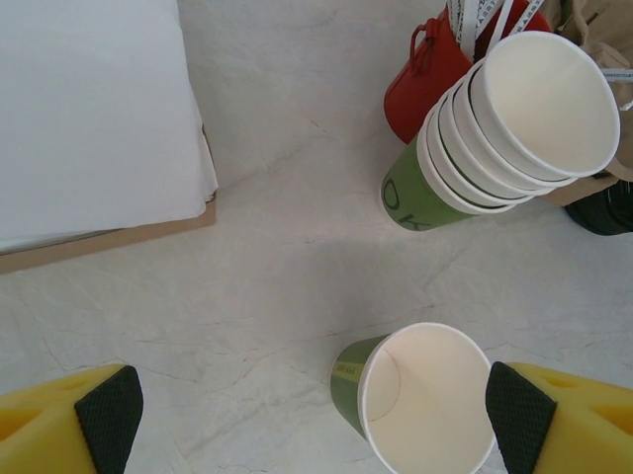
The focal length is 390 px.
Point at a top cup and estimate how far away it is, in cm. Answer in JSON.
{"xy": [541, 98], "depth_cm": 23.6}
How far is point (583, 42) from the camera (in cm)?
32.0
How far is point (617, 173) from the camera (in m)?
0.29
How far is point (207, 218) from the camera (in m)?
0.31
